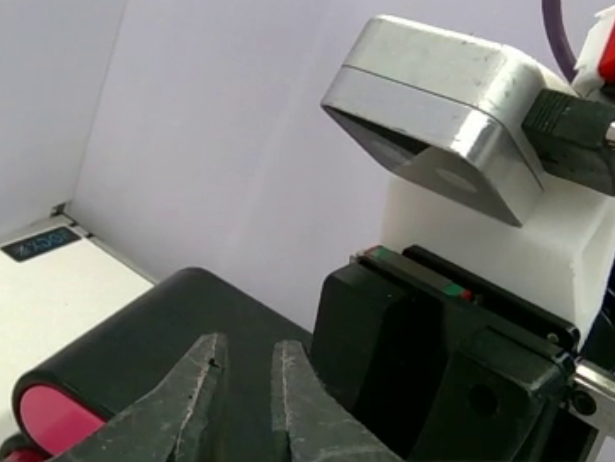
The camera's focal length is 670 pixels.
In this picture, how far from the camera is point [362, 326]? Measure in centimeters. 16.6 cm or so.
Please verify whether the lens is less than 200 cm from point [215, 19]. yes
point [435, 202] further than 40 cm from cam no
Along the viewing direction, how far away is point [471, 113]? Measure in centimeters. About 12.9 cm.
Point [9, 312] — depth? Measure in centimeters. Roughly 65.1 cm from the viewpoint.
